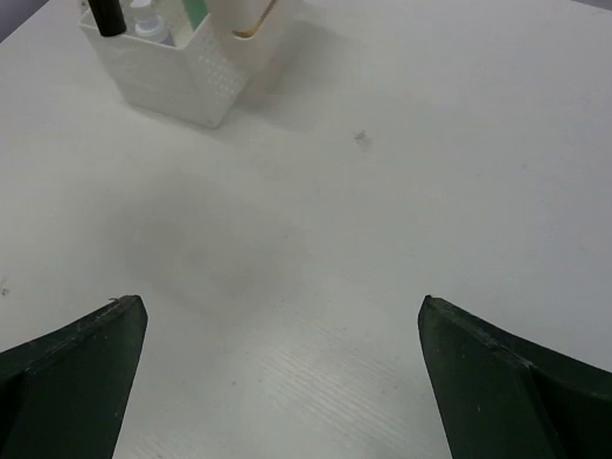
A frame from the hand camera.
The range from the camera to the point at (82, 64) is 0.528 m.
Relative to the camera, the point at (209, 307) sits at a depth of 0.370 m.
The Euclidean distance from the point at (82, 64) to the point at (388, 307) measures 0.447 m.
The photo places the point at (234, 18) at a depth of 0.368 m.
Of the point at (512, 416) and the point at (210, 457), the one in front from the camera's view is the point at (512, 416).
